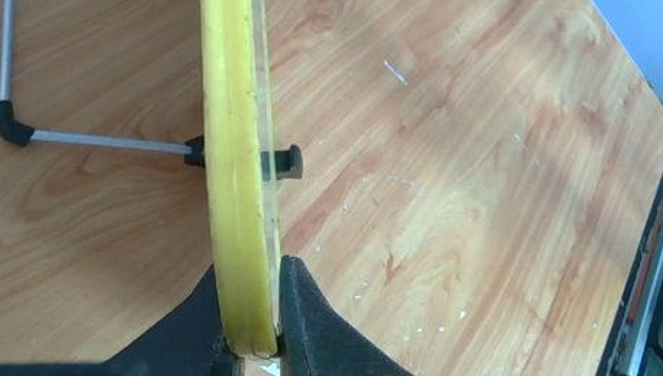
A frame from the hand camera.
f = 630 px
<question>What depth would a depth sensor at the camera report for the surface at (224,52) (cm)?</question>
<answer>8.3 centimetres.</answer>
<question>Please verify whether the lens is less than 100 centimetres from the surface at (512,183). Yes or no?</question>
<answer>Yes.</answer>
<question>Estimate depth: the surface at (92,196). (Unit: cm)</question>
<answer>30.6 centimetres.</answer>
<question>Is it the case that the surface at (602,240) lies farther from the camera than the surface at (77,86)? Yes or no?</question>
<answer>Yes.</answer>
